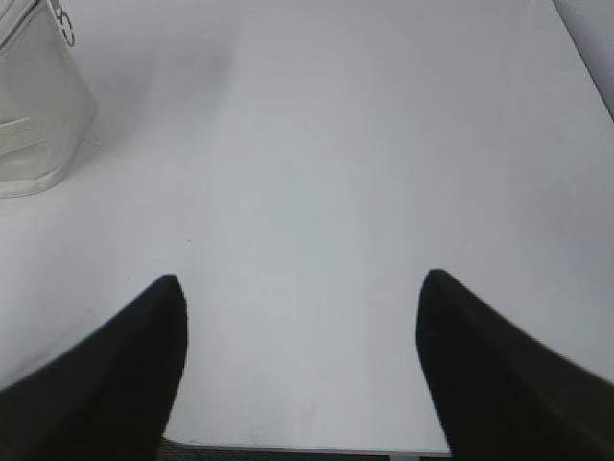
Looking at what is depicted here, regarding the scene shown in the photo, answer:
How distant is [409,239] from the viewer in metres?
0.379

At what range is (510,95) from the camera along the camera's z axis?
18.93 inches

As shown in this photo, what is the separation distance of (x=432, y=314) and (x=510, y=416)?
0.037 meters

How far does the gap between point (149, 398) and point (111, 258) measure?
0.308 m

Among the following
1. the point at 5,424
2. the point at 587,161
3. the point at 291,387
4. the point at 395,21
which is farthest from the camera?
the point at 395,21

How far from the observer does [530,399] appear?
0.224ft

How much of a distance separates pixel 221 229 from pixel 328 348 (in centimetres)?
13.5

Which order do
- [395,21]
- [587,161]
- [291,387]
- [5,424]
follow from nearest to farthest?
[5,424] → [291,387] → [587,161] → [395,21]

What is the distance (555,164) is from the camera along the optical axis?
0.423 m

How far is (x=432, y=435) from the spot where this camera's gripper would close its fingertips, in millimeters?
219

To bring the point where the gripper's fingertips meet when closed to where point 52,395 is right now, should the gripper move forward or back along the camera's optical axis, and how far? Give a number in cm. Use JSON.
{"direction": "back", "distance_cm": 5.0}

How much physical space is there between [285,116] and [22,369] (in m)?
0.305

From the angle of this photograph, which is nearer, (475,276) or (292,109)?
(475,276)

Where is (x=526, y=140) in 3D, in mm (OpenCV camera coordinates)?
(202, -67, 442)

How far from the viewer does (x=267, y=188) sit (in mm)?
416

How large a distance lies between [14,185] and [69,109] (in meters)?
0.086

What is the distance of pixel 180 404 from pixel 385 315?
0.495ft

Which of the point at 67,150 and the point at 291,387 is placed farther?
the point at 67,150

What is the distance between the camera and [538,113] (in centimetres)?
46.4

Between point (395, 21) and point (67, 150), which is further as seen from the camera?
point (395, 21)

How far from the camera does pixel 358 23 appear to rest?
568mm

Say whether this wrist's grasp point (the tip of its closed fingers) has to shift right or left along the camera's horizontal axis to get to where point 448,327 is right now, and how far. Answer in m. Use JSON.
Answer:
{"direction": "right", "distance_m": 0.031}

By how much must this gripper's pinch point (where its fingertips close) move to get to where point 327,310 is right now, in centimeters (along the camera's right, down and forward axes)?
(1.5, 4.6, 22.3)

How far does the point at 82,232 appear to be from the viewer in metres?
0.393

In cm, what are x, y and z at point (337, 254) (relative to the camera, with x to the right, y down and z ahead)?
(2.2, 3.3, 37.3)

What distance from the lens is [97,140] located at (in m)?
0.458

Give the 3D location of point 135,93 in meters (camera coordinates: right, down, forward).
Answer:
(-0.183, -0.126, 0.499)
